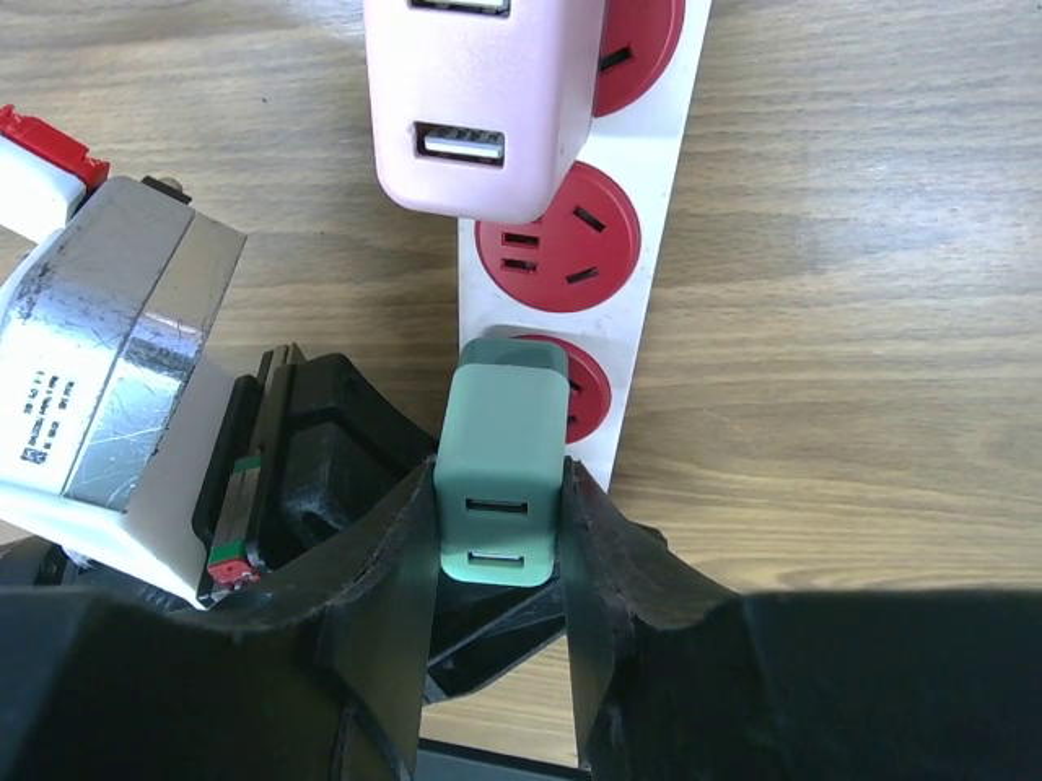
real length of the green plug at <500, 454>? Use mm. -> Somewhere around 56 millimeters.
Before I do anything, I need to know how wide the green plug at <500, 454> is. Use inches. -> I'd put it at 1.0 inches.
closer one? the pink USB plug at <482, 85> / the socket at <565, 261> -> It's the pink USB plug.
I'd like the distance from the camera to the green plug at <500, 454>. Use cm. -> Roughly 12.9 centimeters from the viewpoint.
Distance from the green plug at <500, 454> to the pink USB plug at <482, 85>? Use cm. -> Just about 6.9 centimeters.
